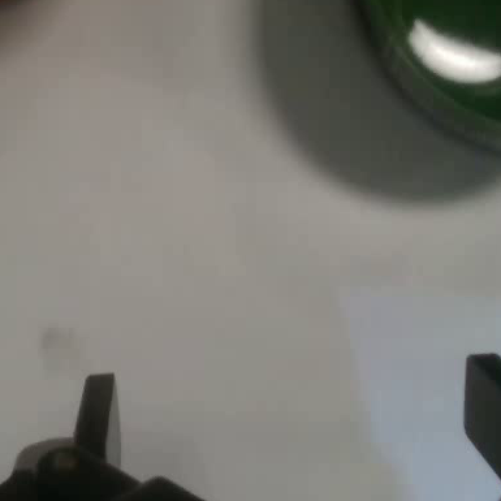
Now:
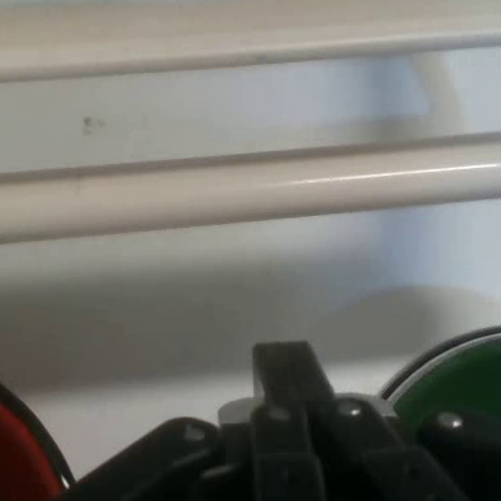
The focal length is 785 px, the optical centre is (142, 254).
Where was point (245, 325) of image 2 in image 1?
out of view
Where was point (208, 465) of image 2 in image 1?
moved
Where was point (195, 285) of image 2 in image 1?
out of view
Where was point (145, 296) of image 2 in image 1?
out of view
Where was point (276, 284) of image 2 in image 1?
out of view
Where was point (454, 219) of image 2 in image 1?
out of view
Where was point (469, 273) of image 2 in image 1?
out of view
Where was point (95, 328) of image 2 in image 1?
out of view
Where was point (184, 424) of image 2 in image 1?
on the gripper
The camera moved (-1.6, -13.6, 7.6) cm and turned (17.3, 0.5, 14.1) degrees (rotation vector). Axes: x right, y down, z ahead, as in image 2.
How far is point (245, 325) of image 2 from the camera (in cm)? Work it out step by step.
Match in image 1: out of view, so can't triangulate
Estimated depth ≈ 33.5 cm
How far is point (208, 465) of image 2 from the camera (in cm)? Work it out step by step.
Match in image 1: it moved, so can't triangulate
Estimated depth ≈ 13.0 cm
